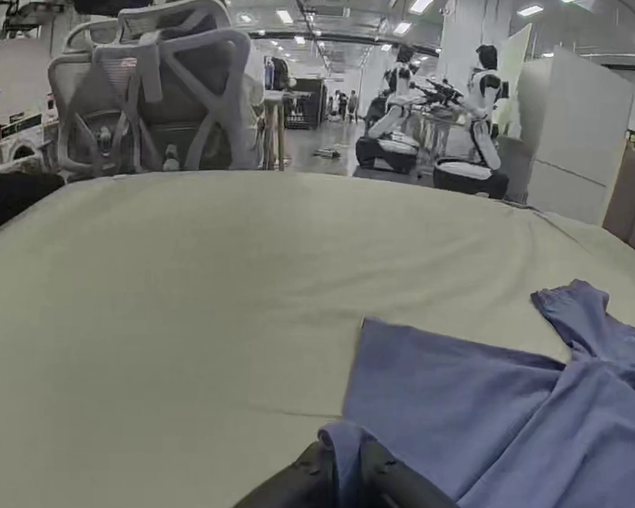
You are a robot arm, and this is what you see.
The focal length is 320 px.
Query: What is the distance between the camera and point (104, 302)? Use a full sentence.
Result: The depth of point (104, 302) is 12.7 inches.
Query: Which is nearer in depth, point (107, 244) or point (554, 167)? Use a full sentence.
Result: Of point (554, 167) and point (107, 244), the one nearer the lens is point (107, 244).
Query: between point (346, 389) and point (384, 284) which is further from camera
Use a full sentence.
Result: Between point (346, 389) and point (384, 284), the one lying at greater depth is point (384, 284).
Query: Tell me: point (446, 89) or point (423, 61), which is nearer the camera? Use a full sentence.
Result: In the depth comparison of point (446, 89) and point (423, 61), the closer one is point (446, 89).
